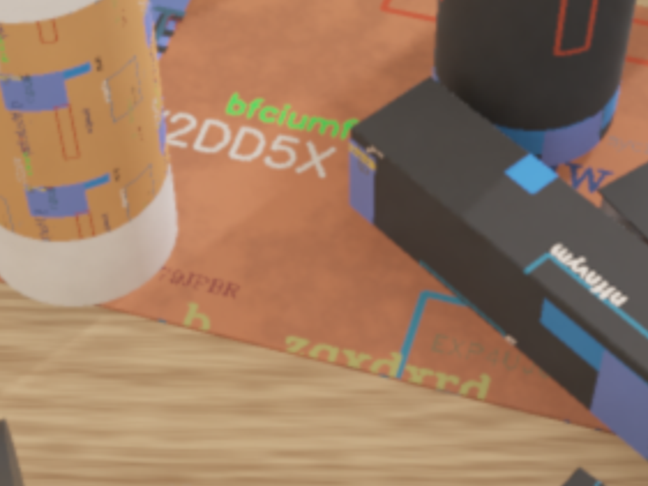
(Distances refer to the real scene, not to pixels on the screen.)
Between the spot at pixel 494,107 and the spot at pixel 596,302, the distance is 10.7cm.
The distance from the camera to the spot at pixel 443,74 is 65.6cm.
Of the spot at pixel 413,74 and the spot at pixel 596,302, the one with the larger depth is the spot at pixel 413,74.
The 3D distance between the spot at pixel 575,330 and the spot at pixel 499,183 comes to 6.6cm.
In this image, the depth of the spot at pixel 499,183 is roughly 60.5cm.
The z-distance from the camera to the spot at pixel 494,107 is 64.2cm.
